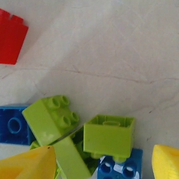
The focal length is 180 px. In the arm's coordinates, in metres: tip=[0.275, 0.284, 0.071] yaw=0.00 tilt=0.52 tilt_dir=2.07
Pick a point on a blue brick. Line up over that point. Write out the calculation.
Blue brick: pixel (119, 176)
Going straight down, the gripper lands at: (113, 140)
Error right in the picture ≈ 0.002 m
Error up in the picture ≈ -0.029 m
Picture right, in the arm's axes = (cos(yaw), sin(yaw)) = (cos(0.00), sin(0.00)) = (1.000, 0.000)
Picture up, in the arm's axes = (-sin(yaw), cos(yaw)) = (0.000, 1.000)
Move = error right * picture right + error up * picture up = 0.002 * (1.000, 0.000) + (-0.029) * (0.000, 1.000) = (0.002, -0.029) m
Goal = tip + move = (0.275, 0.284) + (0.002, -0.029) = (0.277, 0.255) m
Length of the move = sqrt(0.002^2 + (-0.029)^2) = 0.029 m
Lined up already (within 0.02 m)? 0.029 >= 0.02, so no
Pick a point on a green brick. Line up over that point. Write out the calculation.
Green brick: pixel (108, 136)
Going straight down, the gripper lands at: (113, 140)
Error right in the picture ≈ -0.002 m
Error up in the picture ≈ 0.003 m
Picture right, in the arm's axes = (cos(yaw), sin(yaw)) = (cos(0.00), sin(0.00)) = (1.000, 0.000)
Picture up, in the arm's axes = (-sin(yaw), cos(yaw)) = (0.000, 1.000)
Move = error right * picture right + error up * picture up = -0.002 * (1.000, 0.000) + 0.003 * (0.000, 1.000) = (-0.002, 0.003) m
Goal = tip + move = (0.275, 0.284) + (-0.002, 0.003) = (0.273, 0.287) m
Length of the move = sqrt((-0.002)^2 + 0.003^2) = 0.004 m
Lined up already (within 0.02 m)? 0.004 < 0.02, so yes
